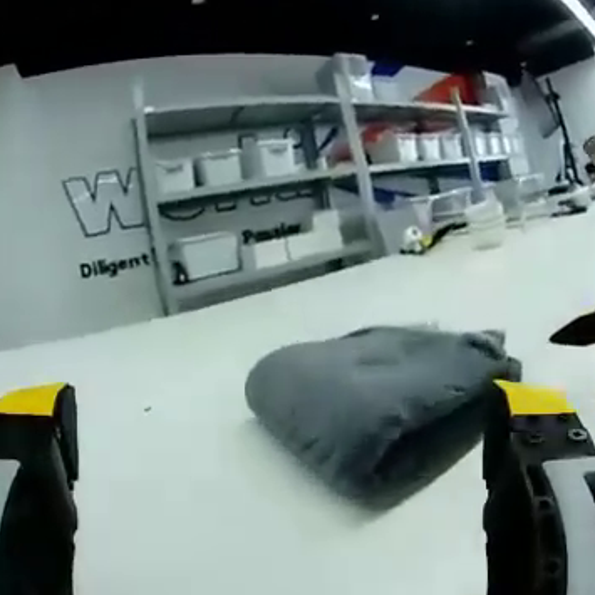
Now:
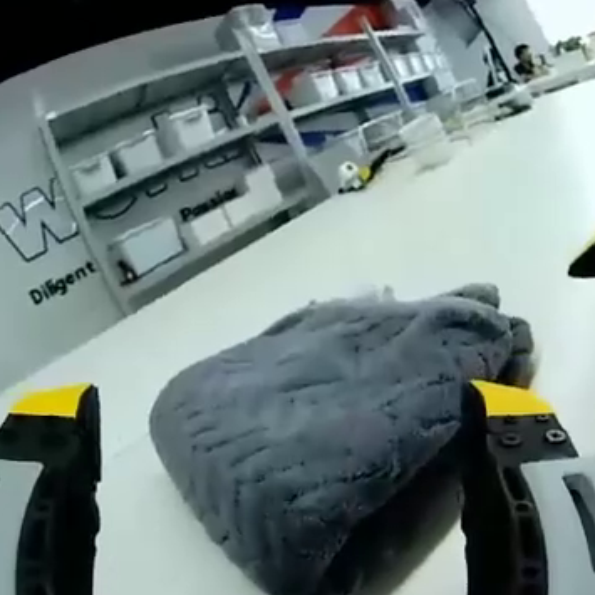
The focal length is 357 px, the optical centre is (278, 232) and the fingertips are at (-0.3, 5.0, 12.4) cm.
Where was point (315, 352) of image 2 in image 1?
[384, 348]
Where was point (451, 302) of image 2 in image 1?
[472, 332]
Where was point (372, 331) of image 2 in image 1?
[422, 342]
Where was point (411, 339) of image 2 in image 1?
[443, 349]
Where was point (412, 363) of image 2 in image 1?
[441, 361]
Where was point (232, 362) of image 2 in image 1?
[323, 347]
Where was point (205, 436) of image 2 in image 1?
[303, 381]
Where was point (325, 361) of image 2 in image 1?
[389, 353]
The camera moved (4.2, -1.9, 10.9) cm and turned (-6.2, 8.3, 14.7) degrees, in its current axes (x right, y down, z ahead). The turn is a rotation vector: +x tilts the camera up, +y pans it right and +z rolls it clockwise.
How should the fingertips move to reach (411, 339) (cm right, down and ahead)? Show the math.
In image 1: (443, 349)
Lens distortion: large, but it has little effect on this depth
Without the rotation = (443, 349) rotated by (6.2, -8.3, -14.7) degrees = (399, 267)
Shift in y = 267 - 339 = -72 px
Pixels from centre = 267 - 232 = 35 px
Depth = (focal length * move down - pixels from centre * move ahead) / shift = (357 * (-1.9) - 35 * 10.9) / (-72) = (-678.3 - 381.5) / (-72) = -1059.8 / (-72) = 14.7 cm
Right of the camera ≈ 6.0 cm
Down from the camera ≈ 4.8 cm
From the fingertips = (right, down, depth) - fingertips = (6.0, 4.8, 14.7) - (-0.3, 5.0, 12.4) = (6.3, -0.2, 2.3) cm
Is that point where the fingertips would close? no
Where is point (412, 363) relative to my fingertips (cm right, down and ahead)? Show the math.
In image 1: (441, 361)
Lens distortion: large, but it has little effect on this depth
Without the rotation = (441, 361) rotated by (6.2, -8.3, -14.7) degrees = (399, 278)
Shift in y = 278 - 363 = -85 px
Pixels from centre = 278 - 232 = 46 px
Depth = (focal length * move down - pixels from centre * move ahead) / shift = (357 * (-1.9) - 46 * 10.9) / (-85) = (-678.3 - 501.4) / (-85) = -1179.7 / (-85) = 13.9 cm
Right of the camera ≈ 5.8 cm
Down from the camera ≈ 5.7 cm
From the fingertips = (right, down, depth) - fingertips = (5.8, 5.7, 13.9) - (-0.3, 5.0, 12.4) = (6.1, 0.7, 1.5) cm
Is that point where the fingertips would close? no
